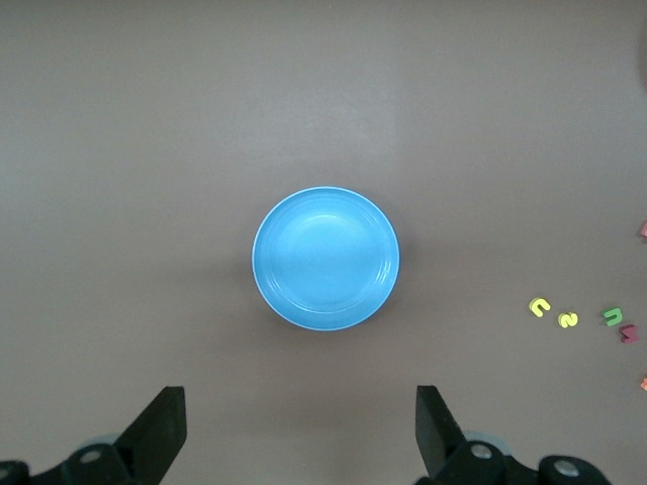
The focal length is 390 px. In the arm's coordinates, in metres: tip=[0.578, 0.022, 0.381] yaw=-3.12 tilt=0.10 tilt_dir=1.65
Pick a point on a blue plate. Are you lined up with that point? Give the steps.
Blue plate: at (325, 253)
Going straight down, the gripper lands at: (317, 239)
Error right in the image ≈ 0.010 m
Error up in the image ≈ -0.019 m
Image right, in the arm's axes = (cos(yaw), sin(yaw)) = (cos(-3.12), sin(-3.12)) = (-1.000, -0.022)
Image up, in the arm's axes = (-sin(yaw), cos(yaw)) = (0.022, -1.000)
Move = error right · image right + error up · image up = 0.010 · (-1.000, -0.022) + (-0.019) · (0.022, -1.000) = (-0.010, 0.019) m
Target = tip + move = (0.578, 0.022) + (-0.010, 0.019) = (0.568, 0.041) m
Distance to move = √((-0.010)² + 0.019²) = 0.021 m
Lined up (within 0.02 m)? 0.021 ≥ 0.02, so no
